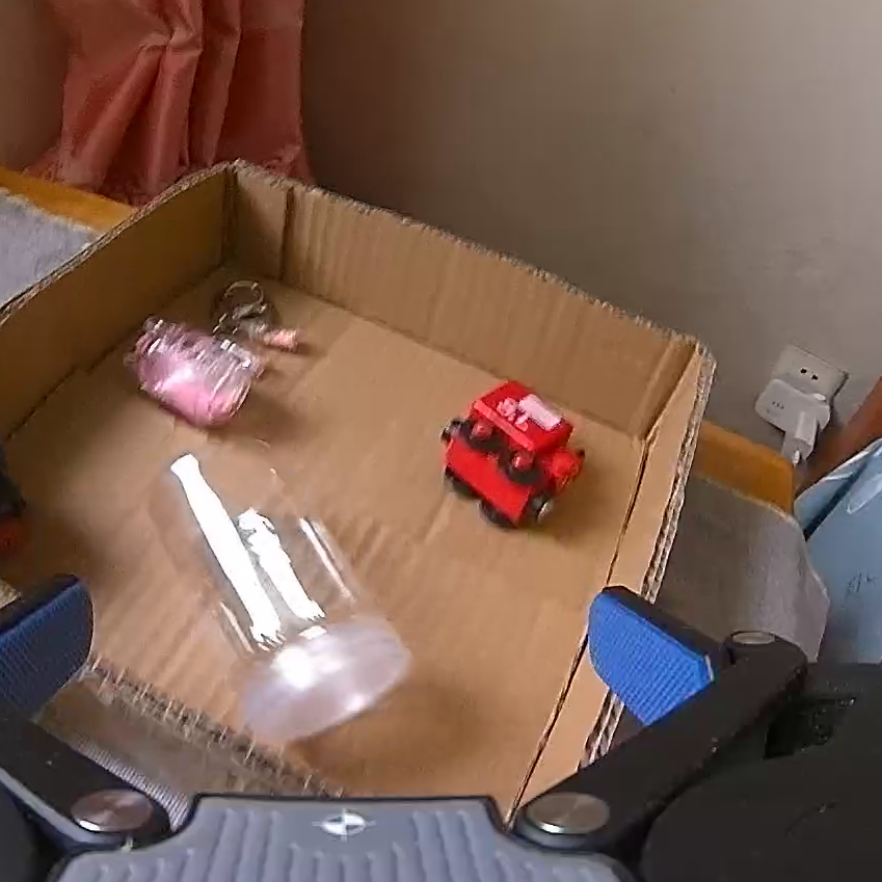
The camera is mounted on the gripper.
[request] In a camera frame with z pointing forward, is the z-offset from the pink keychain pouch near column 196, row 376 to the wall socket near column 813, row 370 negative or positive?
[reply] positive
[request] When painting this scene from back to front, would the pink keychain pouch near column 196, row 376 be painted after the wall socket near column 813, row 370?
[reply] yes
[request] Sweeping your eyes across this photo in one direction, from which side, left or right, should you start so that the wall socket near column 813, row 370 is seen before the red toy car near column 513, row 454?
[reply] right
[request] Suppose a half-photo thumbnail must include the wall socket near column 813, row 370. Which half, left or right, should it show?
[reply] right
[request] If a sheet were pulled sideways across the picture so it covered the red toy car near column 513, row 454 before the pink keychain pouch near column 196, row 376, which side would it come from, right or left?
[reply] right
